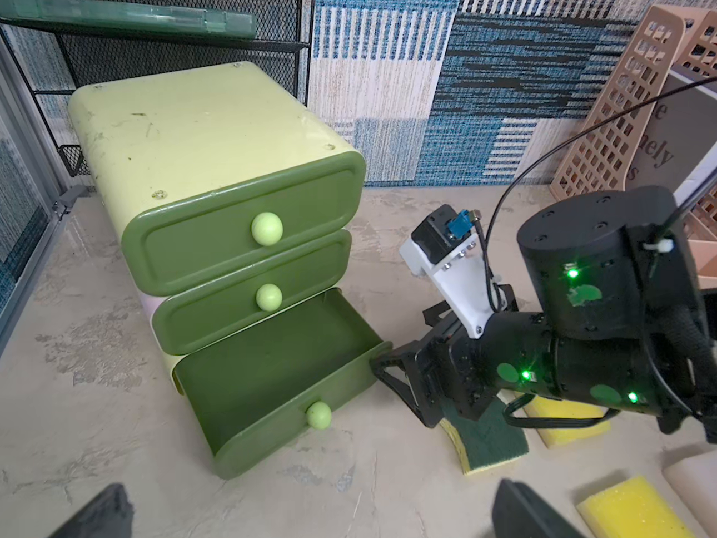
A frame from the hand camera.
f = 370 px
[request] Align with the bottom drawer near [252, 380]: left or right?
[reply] To bring the tool in line with the bottom drawer near [252, 380], nudge it left.
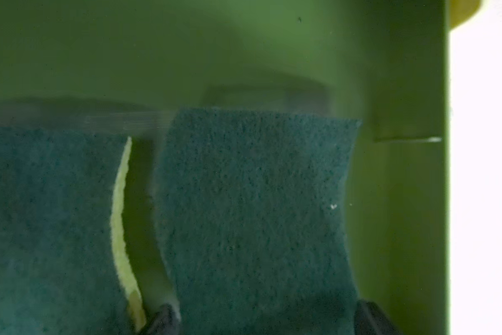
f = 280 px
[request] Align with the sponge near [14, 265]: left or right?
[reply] To bring the tool in line with the sponge near [14, 265], nudge it left.
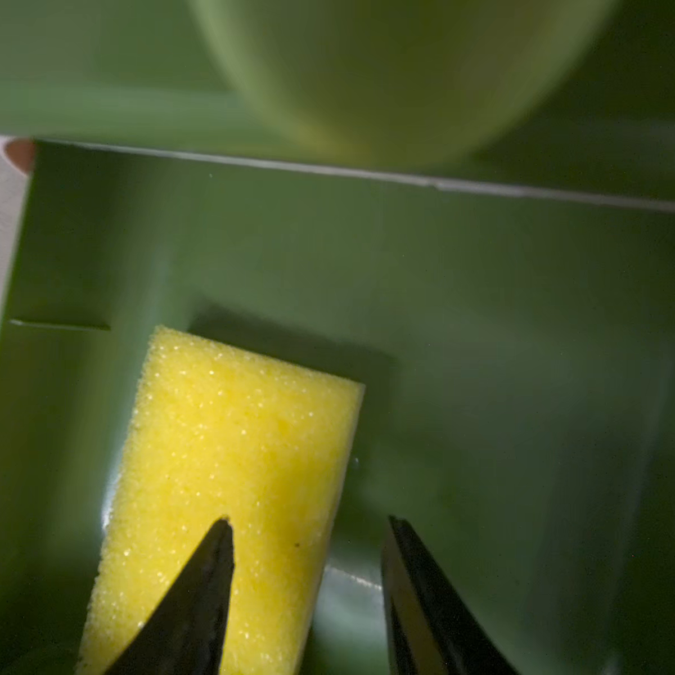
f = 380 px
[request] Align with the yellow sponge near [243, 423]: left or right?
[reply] To bring the tool in line with the yellow sponge near [243, 423], nudge it left.
